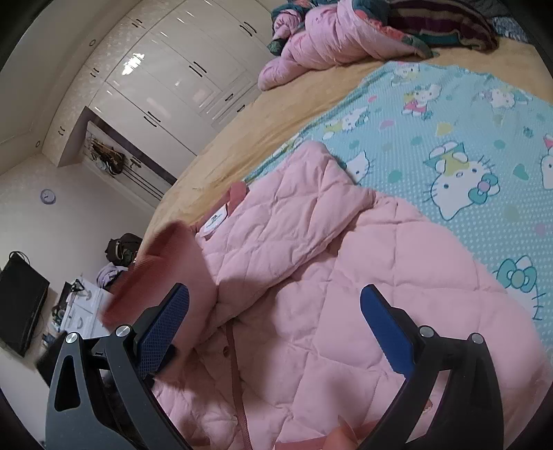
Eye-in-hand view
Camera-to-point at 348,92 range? 472 mm.
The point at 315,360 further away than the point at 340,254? No.
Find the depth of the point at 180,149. 2281 mm.
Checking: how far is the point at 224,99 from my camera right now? 2124 mm.
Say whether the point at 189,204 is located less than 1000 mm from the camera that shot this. Yes.
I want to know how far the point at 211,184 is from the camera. 777 mm.
